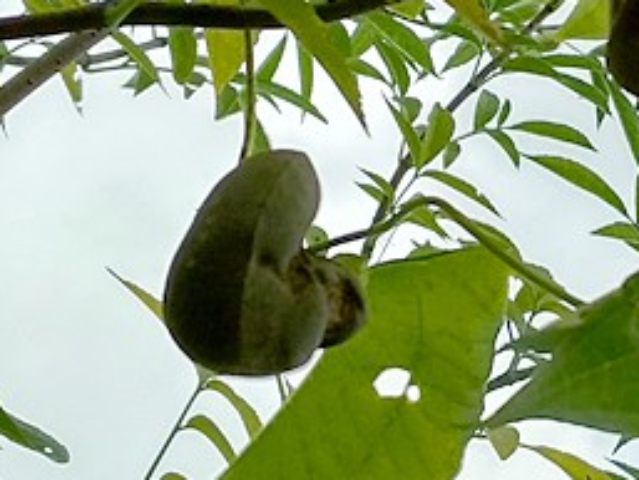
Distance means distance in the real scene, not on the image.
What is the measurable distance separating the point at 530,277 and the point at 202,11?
120mm

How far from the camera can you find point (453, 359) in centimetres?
42

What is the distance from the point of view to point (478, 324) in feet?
1.38

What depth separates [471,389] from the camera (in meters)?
0.41

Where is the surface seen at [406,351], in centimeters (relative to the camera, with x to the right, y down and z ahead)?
(2, 3, 42)

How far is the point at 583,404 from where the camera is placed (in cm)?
29

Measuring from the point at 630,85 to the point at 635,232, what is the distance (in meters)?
0.76

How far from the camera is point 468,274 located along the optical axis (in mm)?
433

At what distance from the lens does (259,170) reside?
0.44 metres

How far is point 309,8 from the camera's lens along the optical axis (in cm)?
39

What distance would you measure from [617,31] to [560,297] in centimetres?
7

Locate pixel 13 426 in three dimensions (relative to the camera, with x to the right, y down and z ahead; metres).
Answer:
(-0.15, 0.09, 0.78)

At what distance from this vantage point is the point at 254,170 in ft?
1.43

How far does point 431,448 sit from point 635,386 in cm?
13

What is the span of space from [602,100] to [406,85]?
16cm

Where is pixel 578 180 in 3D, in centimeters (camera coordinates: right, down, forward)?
(18, -4, 107)

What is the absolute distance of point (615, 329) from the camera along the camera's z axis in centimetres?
30

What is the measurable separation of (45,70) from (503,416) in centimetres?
47
